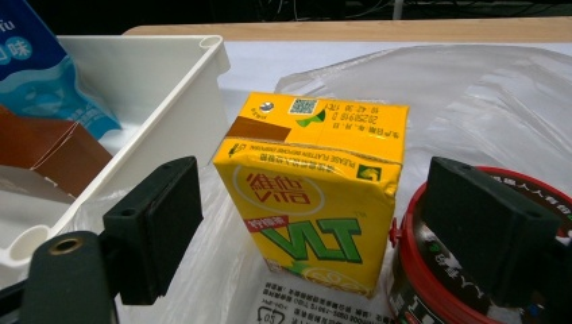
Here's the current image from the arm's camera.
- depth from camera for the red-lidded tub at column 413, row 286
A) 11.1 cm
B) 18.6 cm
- A
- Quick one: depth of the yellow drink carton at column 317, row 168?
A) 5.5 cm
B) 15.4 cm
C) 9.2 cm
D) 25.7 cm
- C
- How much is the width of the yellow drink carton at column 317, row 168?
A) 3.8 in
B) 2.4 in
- B
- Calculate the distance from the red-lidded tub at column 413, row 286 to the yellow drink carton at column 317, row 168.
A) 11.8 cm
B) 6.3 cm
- B
